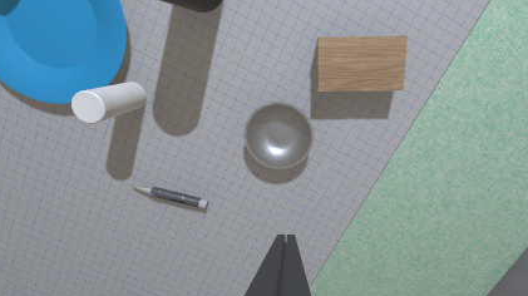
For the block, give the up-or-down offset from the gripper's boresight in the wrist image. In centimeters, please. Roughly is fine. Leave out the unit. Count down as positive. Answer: -7
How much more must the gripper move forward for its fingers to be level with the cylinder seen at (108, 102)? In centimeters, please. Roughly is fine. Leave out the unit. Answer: 20
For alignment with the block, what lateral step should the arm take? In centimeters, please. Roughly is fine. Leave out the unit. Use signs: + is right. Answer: +6
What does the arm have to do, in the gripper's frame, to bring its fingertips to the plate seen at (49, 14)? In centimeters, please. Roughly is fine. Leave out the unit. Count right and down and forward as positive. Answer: (-28, -12, +27)
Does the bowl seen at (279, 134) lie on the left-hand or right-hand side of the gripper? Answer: left
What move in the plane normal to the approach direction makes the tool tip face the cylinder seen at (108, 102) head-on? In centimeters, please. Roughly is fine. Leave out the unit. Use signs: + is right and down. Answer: (-19, -3)
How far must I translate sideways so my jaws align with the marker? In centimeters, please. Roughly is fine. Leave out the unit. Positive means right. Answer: -17
